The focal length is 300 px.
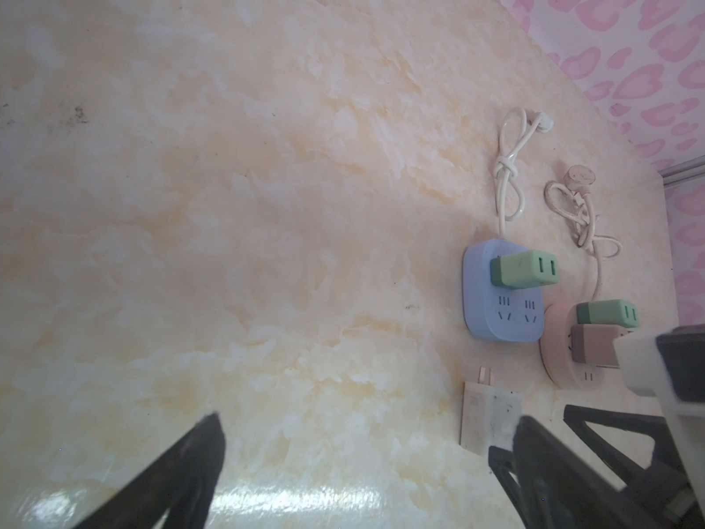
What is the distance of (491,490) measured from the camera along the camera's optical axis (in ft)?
0.936

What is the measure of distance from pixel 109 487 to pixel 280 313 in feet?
0.409

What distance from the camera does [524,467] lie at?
0.281 ft

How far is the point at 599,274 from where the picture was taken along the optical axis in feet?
1.384

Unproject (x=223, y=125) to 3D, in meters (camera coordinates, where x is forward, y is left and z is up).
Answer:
(0.226, 0.096, 0.097)

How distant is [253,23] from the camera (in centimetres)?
25.1

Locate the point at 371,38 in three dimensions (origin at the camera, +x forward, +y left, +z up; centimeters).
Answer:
(31.0, -2.0, 22.2)

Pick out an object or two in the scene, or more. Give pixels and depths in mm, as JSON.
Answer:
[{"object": "white cube-shaped plastic plug", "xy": [489, 412], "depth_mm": 260}, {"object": "light green block adapter", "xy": [525, 270], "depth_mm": 257}, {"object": "mauve adapter", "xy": [589, 348], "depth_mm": 321}]

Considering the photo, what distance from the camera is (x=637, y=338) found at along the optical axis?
151 mm

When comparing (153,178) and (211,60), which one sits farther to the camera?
(211,60)

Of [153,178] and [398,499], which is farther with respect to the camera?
[398,499]

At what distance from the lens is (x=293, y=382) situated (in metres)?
0.219

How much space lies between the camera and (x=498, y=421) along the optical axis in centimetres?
26.1

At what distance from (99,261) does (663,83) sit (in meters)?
0.866

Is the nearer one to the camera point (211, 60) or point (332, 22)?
point (211, 60)

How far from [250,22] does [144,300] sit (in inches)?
8.76

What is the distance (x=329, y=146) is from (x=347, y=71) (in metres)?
0.082

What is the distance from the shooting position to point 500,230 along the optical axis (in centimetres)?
35.4
